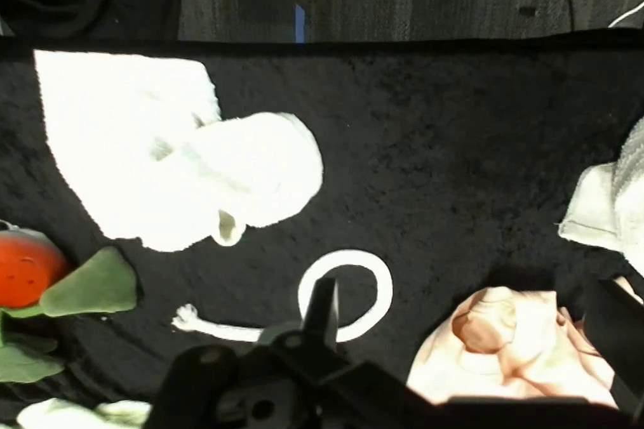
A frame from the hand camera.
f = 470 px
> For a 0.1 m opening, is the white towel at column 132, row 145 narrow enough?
No
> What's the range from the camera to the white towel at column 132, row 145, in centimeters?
~39.2 cm
